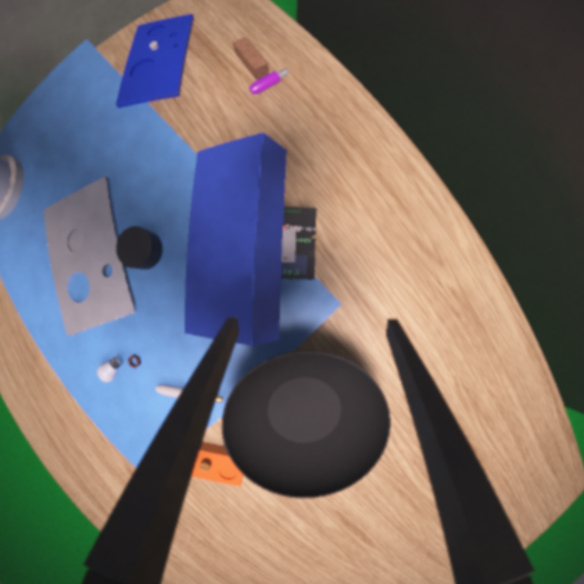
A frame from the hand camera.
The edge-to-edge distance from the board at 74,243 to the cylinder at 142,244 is 0.7 centimetres.
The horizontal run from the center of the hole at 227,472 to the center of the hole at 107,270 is 24.3 centimetres.
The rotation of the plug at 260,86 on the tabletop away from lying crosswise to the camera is 37°.
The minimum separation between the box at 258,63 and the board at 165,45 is 6.3 centimetres.
